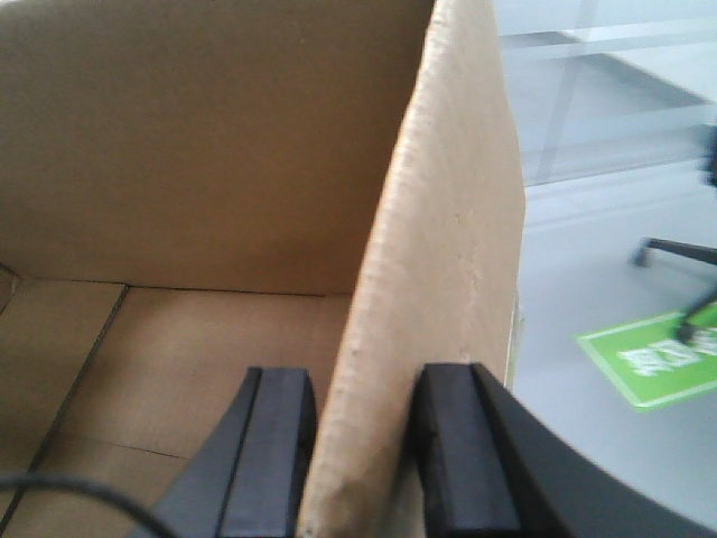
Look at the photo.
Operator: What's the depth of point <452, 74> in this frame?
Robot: approximately 15.1 centimetres
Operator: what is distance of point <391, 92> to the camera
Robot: approximately 23.9 centimetres
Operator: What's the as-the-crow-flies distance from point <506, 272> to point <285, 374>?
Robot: approximately 14.7 centimetres
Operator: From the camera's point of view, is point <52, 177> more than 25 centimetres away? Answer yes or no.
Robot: yes
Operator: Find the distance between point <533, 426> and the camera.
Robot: approximately 8.6 centimetres
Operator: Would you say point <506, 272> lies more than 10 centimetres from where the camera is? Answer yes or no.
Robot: yes
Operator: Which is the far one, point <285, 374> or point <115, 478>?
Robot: point <115, 478>
